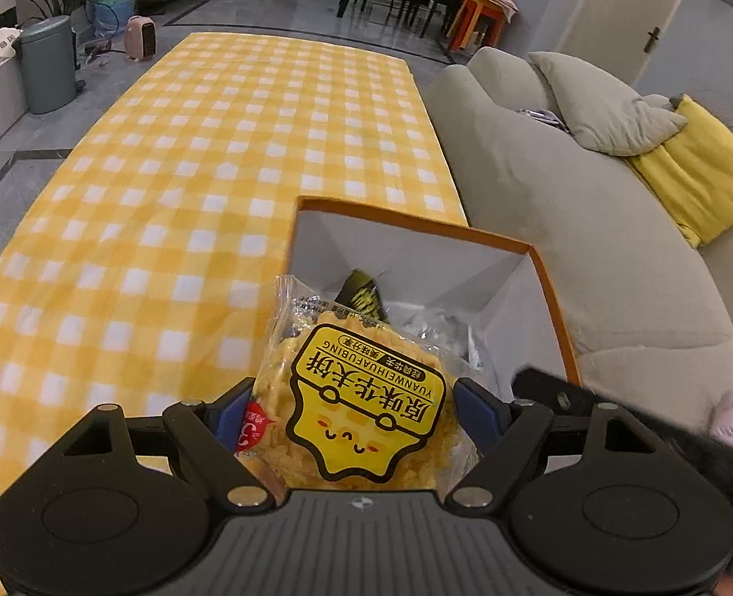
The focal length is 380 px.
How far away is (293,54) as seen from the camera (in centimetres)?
73.8

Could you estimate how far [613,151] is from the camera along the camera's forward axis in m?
0.852

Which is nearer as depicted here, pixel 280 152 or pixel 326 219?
pixel 326 219

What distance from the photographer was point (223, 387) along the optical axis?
0.968 feet

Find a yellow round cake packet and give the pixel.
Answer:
[360,403]

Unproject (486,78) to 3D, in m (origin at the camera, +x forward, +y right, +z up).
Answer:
(0.953, 0.354, 0.639)

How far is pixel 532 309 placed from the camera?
313 millimetres

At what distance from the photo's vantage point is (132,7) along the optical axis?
1.552 metres

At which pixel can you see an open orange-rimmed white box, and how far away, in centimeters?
[411,224], 30.7 centimeters

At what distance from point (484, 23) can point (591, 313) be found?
2659mm

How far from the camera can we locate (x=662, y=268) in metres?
0.607

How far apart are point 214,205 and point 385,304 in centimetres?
22.5

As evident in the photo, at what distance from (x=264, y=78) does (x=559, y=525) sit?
2.538 ft

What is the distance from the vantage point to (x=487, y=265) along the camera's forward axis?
1.120 ft

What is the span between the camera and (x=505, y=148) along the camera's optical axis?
2.528 feet

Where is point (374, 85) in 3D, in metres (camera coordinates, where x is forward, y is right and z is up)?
(0.716, 0.019, 0.445)

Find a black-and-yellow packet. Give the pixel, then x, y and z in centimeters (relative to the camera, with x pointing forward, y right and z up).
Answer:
[362, 294], at (32.9, -0.3, 0.3)

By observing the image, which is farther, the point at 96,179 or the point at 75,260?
the point at 96,179

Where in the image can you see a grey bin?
(49,63)

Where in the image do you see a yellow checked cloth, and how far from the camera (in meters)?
(205, 155), 0.457 meters

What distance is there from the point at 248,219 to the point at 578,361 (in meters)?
0.480

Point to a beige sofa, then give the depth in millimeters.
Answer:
(590, 237), 602 millimeters

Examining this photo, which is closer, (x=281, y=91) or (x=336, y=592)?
(x=336, y=592)
